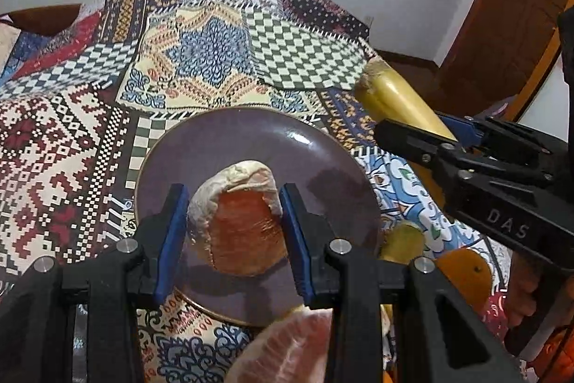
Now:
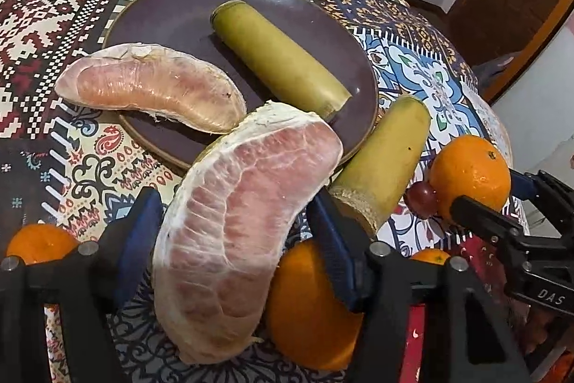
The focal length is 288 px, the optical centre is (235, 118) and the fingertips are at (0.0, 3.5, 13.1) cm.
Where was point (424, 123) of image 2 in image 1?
[420, 241]
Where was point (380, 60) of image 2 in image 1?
[382, 180]
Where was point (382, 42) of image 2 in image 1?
[385, 159]
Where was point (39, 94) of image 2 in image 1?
[80, 247]
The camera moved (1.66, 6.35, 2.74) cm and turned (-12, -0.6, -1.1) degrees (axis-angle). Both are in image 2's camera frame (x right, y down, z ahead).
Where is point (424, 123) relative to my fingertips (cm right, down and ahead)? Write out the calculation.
Same point in image 1: (420, 241)
Lens distortion: too large to triangulate
Depth by eye ~ 16.3 cm
Right of the camera ~ 12.7 cm
Down from the camera ~ 0.3 cm
Offset = (right, down, depth) - fingertips = (12.7, 0.3, 16.3) - (0.0, 3.5, 13.1) = (12.7, -3.2, 3.2) cm
Would closing now pinch that exact spot? no
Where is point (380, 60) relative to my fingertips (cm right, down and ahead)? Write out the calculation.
Same point in image 1: (382, 180)
Lens distortion: too large to triangulate
Depth by eye ~ 23.3 cm
Right of the camera ~ 13.1 cm
Down from the camera ~ -5.3 cm
Offset = (right, down, depth) - fingertips = (13.1, -5.3, 23.3) - (0.0, 3.5, 13.1) = (13.1, -8.8, 10.2) cm
Would closing now pinch that exact spot? no
